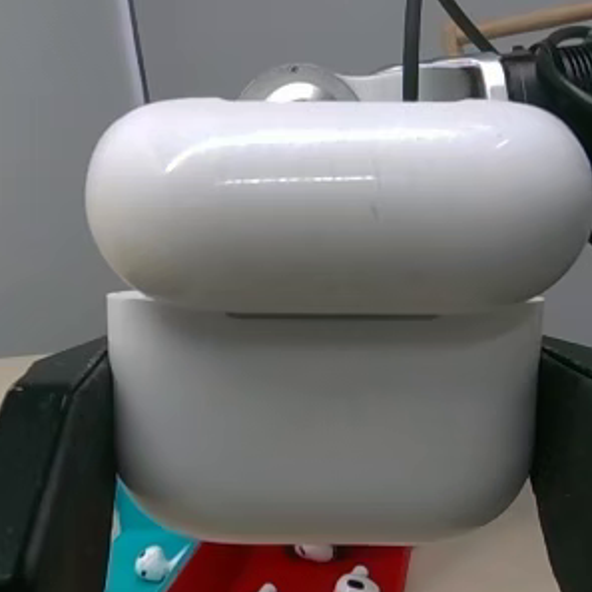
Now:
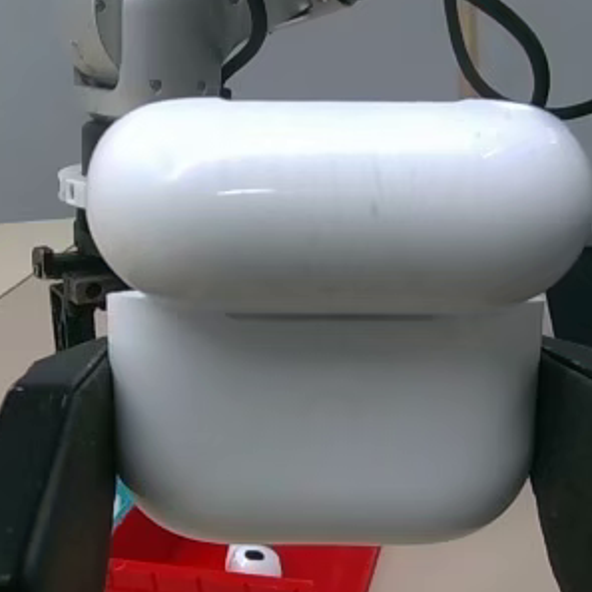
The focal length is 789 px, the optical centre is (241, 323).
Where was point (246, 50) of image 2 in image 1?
hidden
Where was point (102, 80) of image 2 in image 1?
hidden
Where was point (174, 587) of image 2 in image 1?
out of view
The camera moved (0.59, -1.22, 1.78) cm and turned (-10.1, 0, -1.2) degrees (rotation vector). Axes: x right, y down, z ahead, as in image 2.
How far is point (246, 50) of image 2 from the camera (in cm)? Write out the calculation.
Same point in image 1: hidden, so can't triangulate
Estimated depth ≈ 29.2 cm
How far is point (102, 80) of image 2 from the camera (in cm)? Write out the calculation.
Same point in image 1: hidden, so can't triangulate
Estimated depth ≈ 28.2 cm
